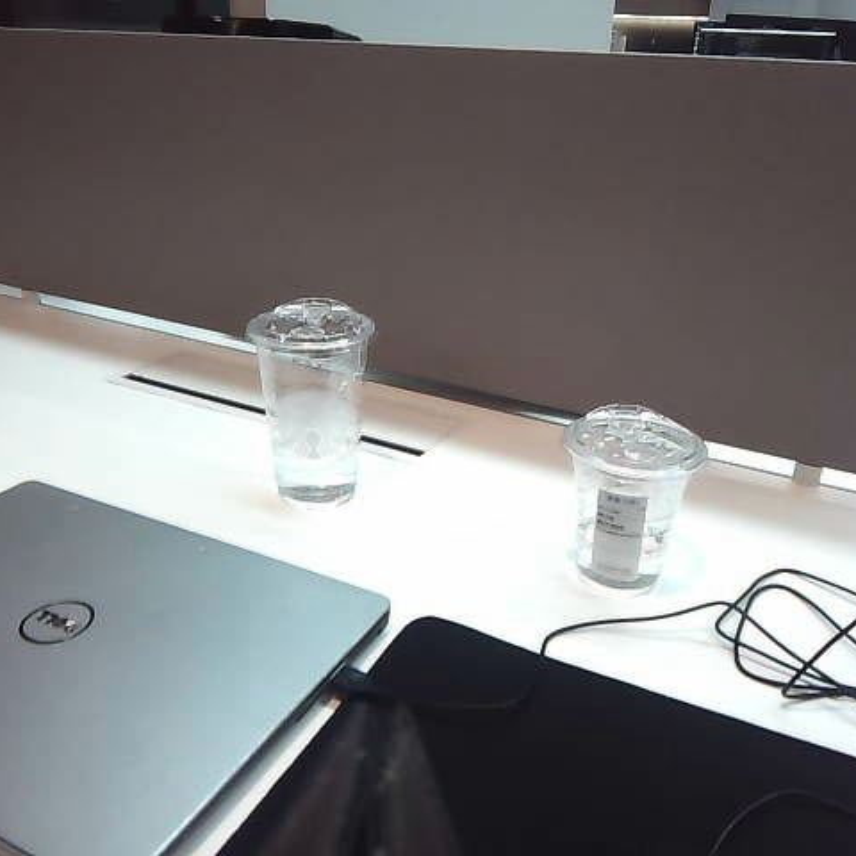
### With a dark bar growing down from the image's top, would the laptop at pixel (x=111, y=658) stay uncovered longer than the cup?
yes

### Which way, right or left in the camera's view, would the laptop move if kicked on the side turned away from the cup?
right

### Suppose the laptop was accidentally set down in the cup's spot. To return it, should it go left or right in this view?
left

